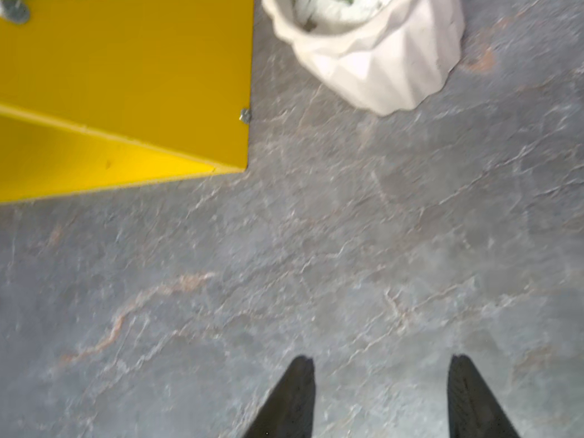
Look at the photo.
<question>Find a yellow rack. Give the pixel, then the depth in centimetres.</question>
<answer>(99, 73), 19.2 centimetres</answer>
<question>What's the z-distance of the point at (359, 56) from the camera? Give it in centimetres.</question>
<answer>16.0 centimetres</answer>
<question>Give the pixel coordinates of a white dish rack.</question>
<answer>I can't see the white dish rack here.</answer>
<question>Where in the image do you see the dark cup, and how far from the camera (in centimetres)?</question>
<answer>I don't see the dark cup anywhere in the frame.</answer>
